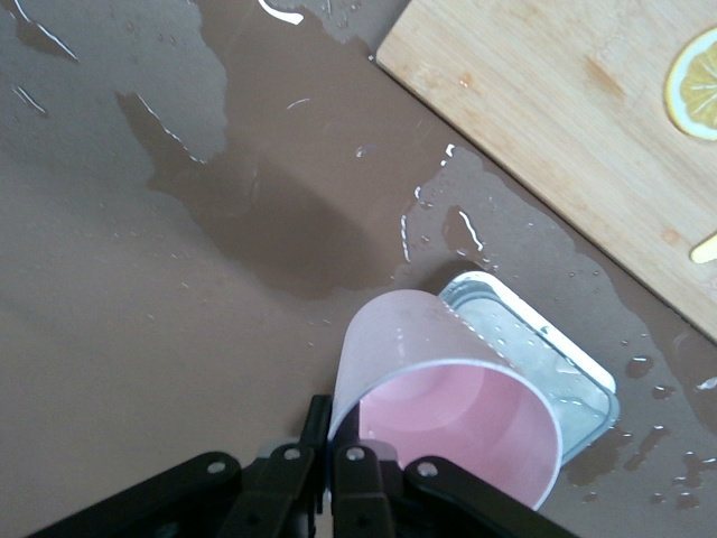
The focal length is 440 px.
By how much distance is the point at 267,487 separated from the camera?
0.10 meters

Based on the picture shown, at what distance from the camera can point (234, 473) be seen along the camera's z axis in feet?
0.36

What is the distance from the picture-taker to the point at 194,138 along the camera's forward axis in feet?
0.92

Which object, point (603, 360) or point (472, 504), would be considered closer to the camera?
point (472, 504)

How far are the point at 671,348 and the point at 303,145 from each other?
296 millimetres

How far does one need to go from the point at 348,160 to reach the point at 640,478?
337 mm

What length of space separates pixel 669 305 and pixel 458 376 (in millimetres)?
190

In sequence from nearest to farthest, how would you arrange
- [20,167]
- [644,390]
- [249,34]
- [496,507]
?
[496,507] < [249,34] < [20,167] < [644,390]

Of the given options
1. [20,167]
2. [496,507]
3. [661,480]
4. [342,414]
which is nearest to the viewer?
[496,507]

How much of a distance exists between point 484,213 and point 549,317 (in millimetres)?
91

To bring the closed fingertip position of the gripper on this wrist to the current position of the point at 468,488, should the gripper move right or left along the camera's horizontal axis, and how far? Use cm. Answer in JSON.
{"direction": "right", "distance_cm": 3.6}

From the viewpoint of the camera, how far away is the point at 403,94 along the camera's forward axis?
0.872ft

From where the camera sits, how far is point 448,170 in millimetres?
279

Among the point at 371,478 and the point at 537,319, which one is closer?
the point at 371,478

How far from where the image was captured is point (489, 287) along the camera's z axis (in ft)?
0.89

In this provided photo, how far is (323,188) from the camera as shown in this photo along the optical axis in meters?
0.28

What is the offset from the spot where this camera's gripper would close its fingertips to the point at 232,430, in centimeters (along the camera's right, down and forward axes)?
(-9.3, 6.3, 18.2)

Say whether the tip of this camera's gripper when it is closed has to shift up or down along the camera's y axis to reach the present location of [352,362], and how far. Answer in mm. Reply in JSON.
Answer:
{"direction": "up", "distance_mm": 31}

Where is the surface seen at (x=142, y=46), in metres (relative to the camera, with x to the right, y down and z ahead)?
(-0.134, -0.139, 0.264)

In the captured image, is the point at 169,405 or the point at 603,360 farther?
the point at 169,405

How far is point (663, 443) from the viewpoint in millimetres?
335

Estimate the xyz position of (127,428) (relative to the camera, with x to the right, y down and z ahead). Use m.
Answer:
(-0.190, 0.126, 0.349)

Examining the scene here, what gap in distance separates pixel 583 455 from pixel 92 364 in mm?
390

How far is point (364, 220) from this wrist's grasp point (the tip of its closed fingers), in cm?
16.0

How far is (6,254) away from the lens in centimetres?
30.8

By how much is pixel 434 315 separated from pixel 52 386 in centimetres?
32.9

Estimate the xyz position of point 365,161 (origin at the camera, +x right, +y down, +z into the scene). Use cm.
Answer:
(0.2, -7.2, 27.9)
